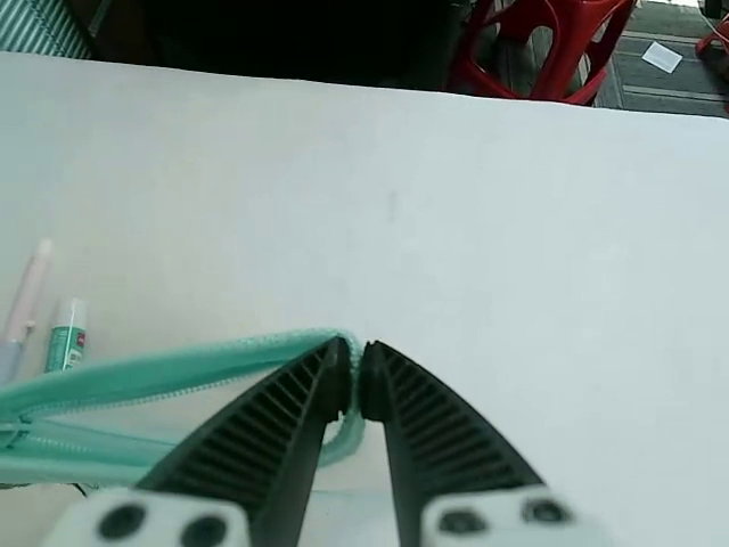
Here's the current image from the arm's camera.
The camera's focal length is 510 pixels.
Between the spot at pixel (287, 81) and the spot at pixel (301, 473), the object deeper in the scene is the spot at pixel (287, 81).
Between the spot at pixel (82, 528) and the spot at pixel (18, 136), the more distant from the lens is the spot at pixel (18, 136).
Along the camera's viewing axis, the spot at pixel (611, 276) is 14.3 in out.
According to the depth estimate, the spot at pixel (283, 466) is 3.7 in from the camera.
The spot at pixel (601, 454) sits 12.8 in from the camera.
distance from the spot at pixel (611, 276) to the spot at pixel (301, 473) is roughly 12.5 in
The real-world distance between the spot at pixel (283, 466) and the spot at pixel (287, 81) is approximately 14.2 in.
